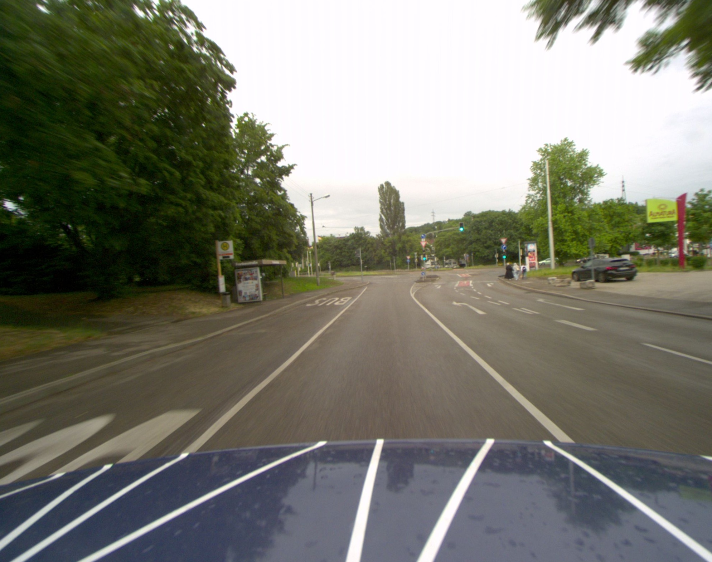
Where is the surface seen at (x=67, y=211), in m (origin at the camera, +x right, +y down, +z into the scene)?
(-9.44, -2.31, 11.52)

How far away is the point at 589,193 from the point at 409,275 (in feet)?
85.1

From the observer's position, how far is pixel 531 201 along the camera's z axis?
1730 inches

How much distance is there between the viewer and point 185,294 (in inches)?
708

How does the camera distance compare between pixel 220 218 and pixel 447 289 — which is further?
pixel 447 289

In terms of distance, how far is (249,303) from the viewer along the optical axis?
18.7 meters

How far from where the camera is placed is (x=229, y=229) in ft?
62.6

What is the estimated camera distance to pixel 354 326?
10.4m

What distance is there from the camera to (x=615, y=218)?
2671 inches

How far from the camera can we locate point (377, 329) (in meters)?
9.64

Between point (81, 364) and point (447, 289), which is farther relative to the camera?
point (447, 289)

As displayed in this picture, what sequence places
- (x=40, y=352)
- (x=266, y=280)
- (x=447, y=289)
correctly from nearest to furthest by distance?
(x=40, y=352)
(x=447, y=289)
(x=266, y=280)

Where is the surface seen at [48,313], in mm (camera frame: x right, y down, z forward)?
(-13100, 1376, 15136)

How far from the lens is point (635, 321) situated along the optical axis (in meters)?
8.17

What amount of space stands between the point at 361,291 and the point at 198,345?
67.4 feet

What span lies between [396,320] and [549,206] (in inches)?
1443

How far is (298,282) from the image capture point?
109 feet

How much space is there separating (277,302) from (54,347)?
11601mm

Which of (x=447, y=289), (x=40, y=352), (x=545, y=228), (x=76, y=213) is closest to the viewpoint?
(x=40, y=352)

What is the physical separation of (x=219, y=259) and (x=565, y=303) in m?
15.9

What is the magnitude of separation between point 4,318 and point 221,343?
11346 millimetres

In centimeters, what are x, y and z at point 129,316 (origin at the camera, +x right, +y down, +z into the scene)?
(-940, 149, 1446)
